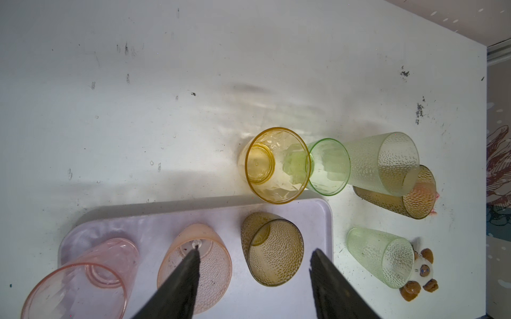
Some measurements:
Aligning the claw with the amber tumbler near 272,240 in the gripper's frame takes 1.2 inches to the right and 5.9 inches down.
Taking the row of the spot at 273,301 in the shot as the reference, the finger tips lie above it.
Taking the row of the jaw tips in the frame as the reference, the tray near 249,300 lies below it.
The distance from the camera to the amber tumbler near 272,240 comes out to 11.0 inches.
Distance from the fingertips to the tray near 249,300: 9.8 inches.
